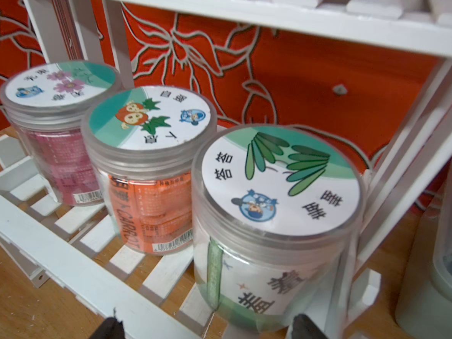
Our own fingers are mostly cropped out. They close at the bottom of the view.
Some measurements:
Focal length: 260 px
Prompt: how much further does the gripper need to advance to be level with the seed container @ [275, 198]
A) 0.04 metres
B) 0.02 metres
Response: A)

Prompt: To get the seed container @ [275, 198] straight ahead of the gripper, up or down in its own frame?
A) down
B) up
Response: B)

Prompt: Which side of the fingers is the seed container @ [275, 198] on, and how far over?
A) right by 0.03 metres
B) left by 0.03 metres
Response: A)

